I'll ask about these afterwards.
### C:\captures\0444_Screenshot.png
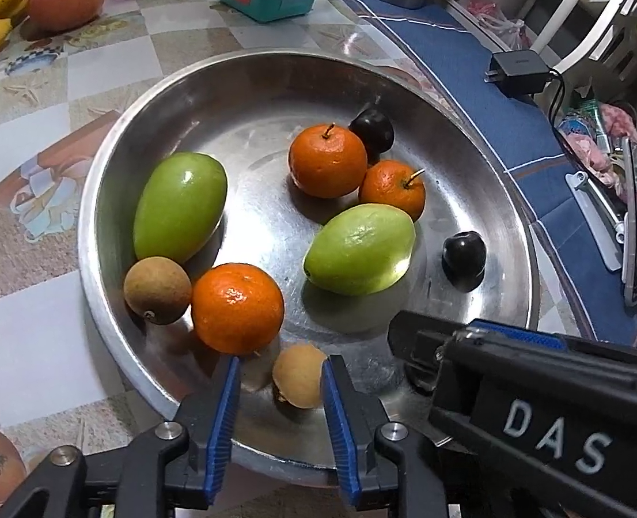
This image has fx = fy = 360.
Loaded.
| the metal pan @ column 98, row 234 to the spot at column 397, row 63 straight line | 28.5 centimetres |
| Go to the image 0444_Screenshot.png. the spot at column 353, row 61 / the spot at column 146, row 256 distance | 17.8 centimetres |
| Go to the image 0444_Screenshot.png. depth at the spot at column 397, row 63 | 28.3 centimetres |
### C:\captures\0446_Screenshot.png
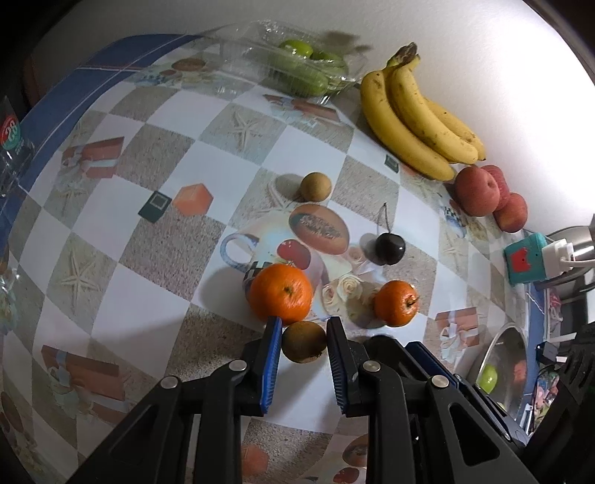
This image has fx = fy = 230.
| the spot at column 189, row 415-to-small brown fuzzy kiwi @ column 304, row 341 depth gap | 5.9 centimetres |
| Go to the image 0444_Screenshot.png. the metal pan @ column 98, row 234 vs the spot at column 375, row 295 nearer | the metal pan @ column 98, row 234 |
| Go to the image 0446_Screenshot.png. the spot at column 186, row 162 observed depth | 16.3 centimetres |
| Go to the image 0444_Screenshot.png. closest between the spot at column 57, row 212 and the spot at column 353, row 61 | the spot at column 57, row 212 |
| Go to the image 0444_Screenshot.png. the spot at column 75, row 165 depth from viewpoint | 15.6 centimetres |
